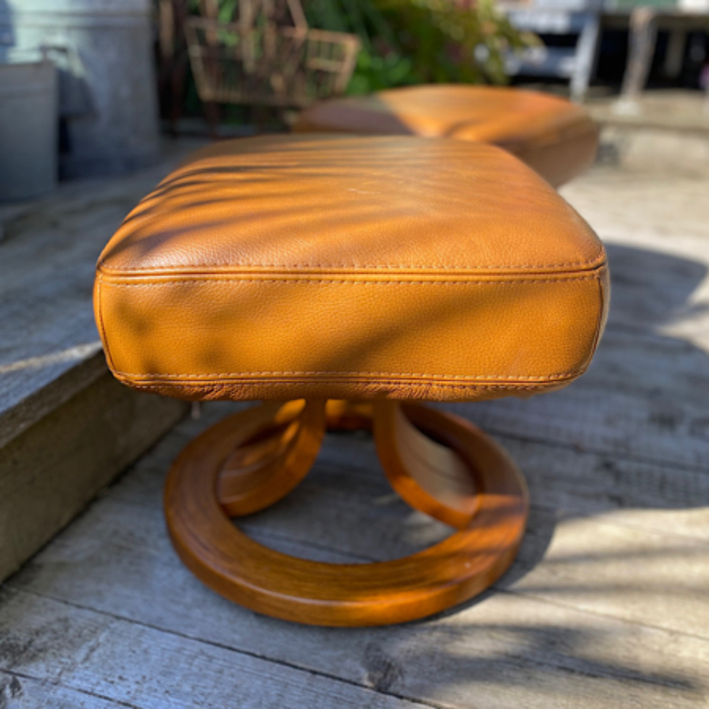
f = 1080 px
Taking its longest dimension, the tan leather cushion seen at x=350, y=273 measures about 49.0 cm.
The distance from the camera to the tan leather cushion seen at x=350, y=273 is 102.2 cm.
